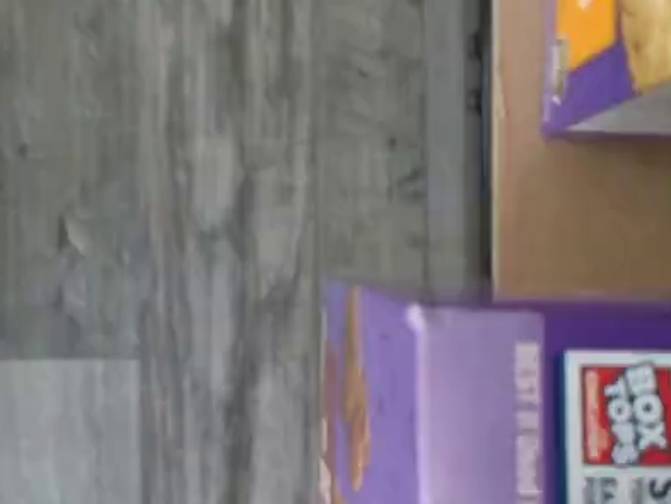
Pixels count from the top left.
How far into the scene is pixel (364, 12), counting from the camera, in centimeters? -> 43.7 centimeters
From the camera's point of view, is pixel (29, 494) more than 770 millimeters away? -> no
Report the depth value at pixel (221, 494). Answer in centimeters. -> 43.4 centimeters
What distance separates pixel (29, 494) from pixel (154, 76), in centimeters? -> 18.4 centimeters
